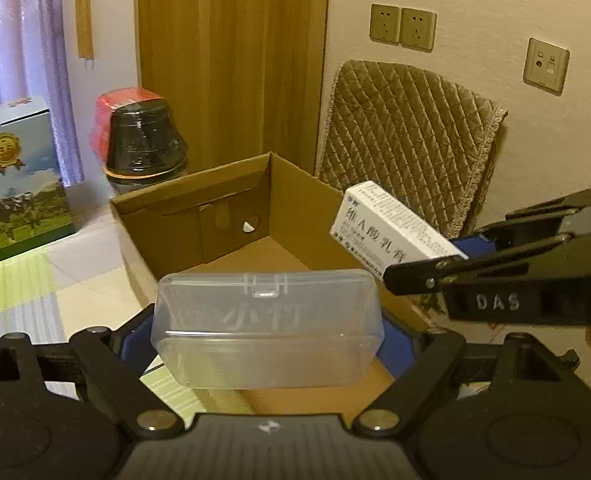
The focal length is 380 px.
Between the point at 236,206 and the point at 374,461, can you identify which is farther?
the point at 236,206

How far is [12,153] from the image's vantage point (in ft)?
1.25

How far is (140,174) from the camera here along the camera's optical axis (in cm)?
48.2

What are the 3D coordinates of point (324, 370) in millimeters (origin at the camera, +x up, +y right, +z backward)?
(-48, 11, -133)

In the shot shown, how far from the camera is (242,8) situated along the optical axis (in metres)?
0.68

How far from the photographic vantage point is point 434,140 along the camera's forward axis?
71.2 cm

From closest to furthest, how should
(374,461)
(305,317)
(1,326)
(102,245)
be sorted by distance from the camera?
(374,461)
(305,317)
(1,326)
(102,245)

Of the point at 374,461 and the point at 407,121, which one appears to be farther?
the point at 407,121

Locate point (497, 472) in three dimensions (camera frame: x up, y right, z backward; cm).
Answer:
(-3.7, 3.2, -4.5)

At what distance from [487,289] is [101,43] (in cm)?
93.5

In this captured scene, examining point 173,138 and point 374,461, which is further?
point 173,138

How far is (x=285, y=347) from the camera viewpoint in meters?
0.12

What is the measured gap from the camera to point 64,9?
0.92 metres

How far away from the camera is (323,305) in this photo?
13.0 centimetres

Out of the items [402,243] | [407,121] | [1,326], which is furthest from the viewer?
[407,121]

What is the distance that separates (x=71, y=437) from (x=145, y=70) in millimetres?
705

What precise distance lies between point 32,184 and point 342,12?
2.569ft

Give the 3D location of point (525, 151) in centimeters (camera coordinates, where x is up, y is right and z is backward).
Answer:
(16.6, 45.7, -63.5)

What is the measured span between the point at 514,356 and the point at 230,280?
97mm

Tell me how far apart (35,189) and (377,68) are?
0.70 m

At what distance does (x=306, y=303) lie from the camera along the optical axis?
13.0 cm

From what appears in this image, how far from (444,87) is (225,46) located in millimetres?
451

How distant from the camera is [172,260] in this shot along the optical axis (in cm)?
44.4
